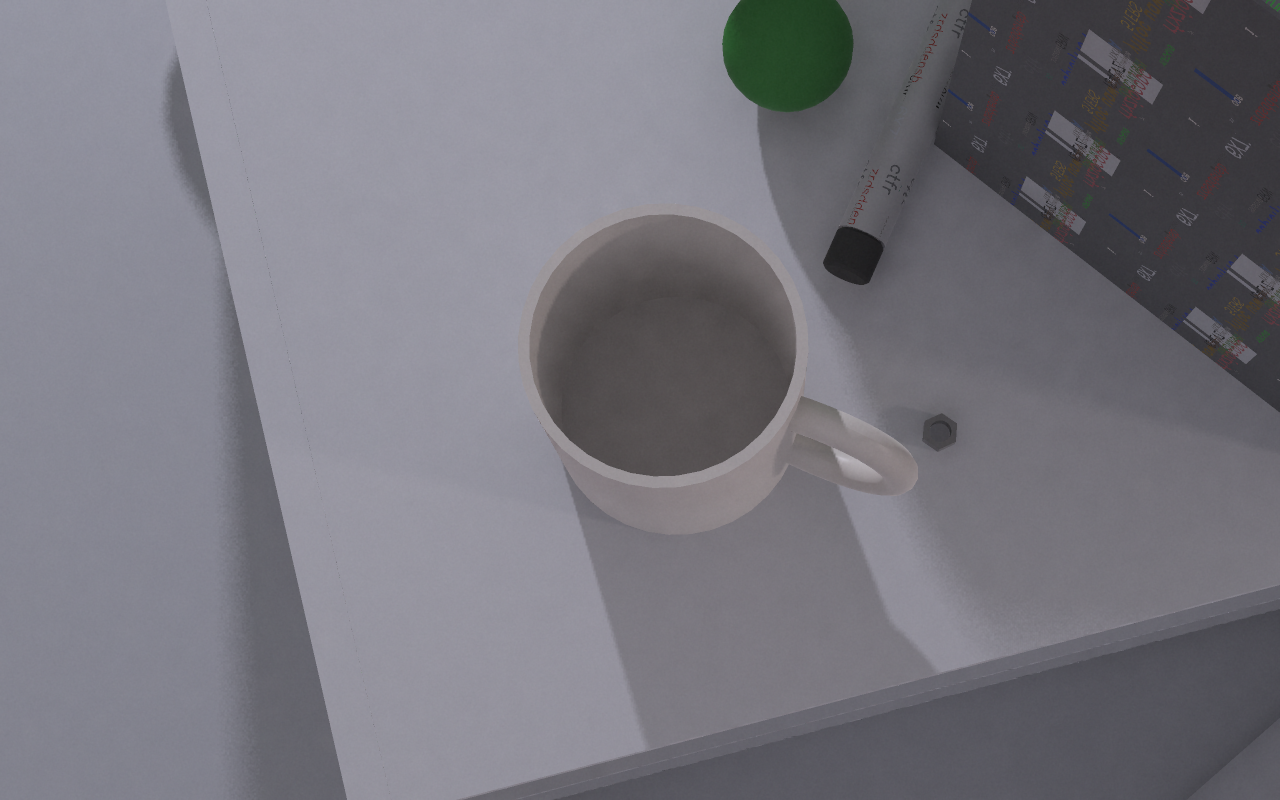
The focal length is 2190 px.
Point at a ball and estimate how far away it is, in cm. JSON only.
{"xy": [787, 51], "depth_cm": 64.5}
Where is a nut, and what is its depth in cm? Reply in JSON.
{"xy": [947, 423], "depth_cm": 65.6}
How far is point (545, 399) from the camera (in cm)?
60.3
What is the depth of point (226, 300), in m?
0.977
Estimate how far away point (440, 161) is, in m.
0.684
